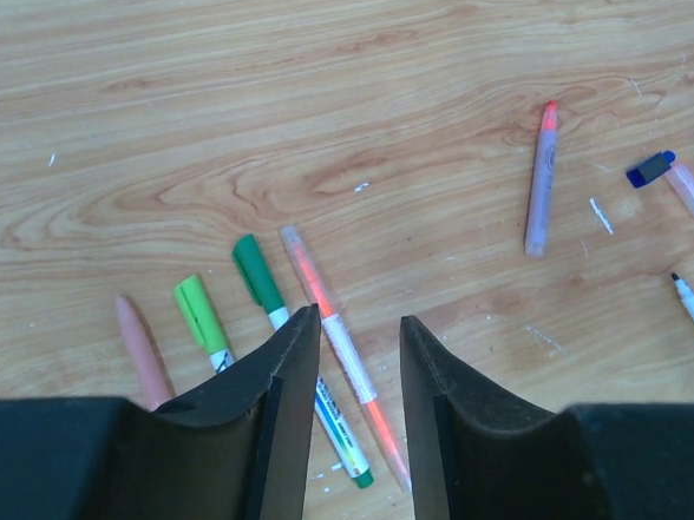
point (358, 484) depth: 22.9cm
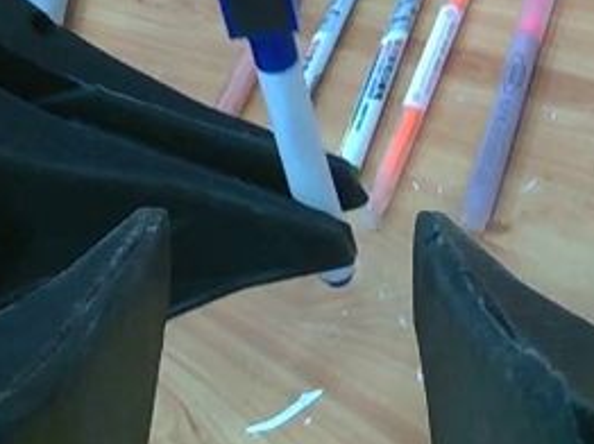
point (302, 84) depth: 17.1cm
